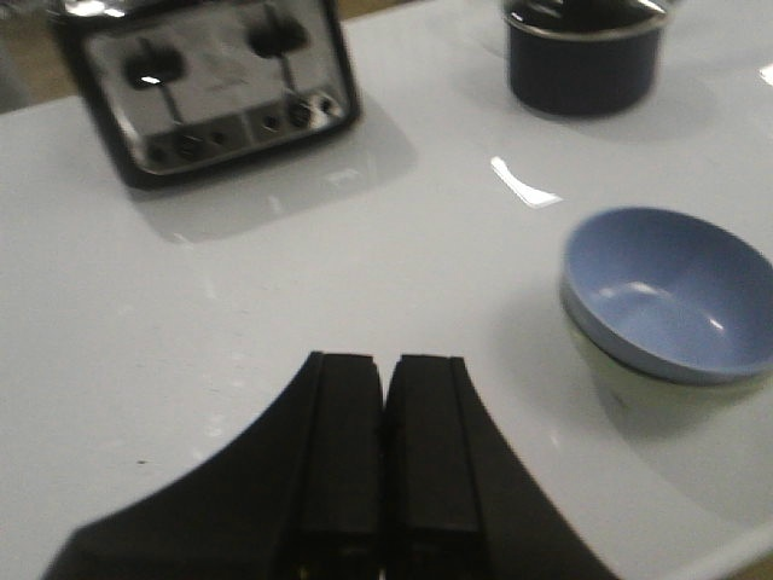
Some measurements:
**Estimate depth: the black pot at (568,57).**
Close to 596 millimetres.

